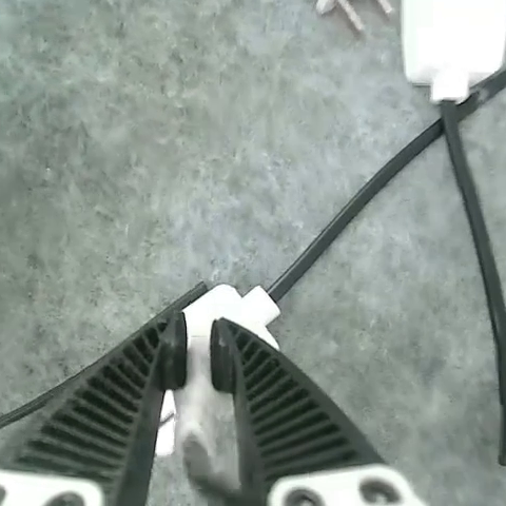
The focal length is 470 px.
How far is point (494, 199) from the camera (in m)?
0.172
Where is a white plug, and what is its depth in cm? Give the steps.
Pixel: (452, 37)
Opposite edges: (404, 51), (504, 51)
Apparent span = 504 − 404 = 100 px
Real span ≈ 3.2 cm
Depth = focal length × real span / apparent span = 470 × 3.2 / 100 = 15.0 cm
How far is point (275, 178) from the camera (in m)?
0.165
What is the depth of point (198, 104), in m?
0.164
